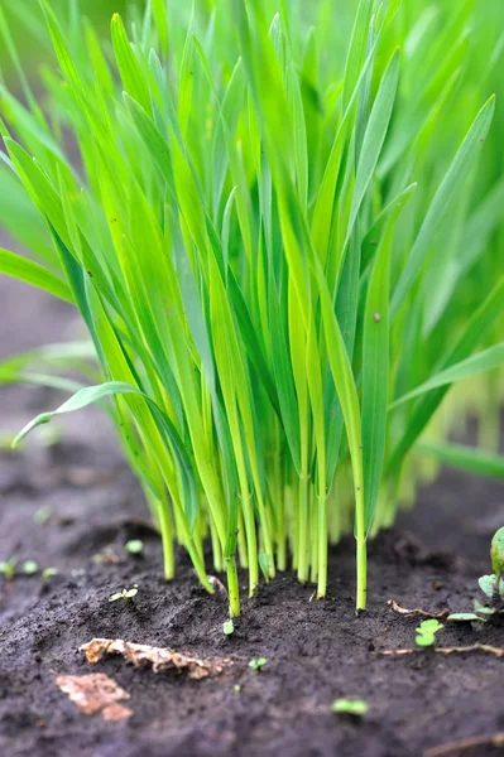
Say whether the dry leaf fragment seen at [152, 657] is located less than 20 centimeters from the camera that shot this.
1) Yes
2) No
2
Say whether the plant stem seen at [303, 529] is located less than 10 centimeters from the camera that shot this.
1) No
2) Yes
1
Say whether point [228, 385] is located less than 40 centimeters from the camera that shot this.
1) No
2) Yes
2
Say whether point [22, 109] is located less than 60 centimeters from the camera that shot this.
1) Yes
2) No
1
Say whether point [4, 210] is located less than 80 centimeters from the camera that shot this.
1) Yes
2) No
1
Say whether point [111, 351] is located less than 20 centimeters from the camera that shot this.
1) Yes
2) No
2
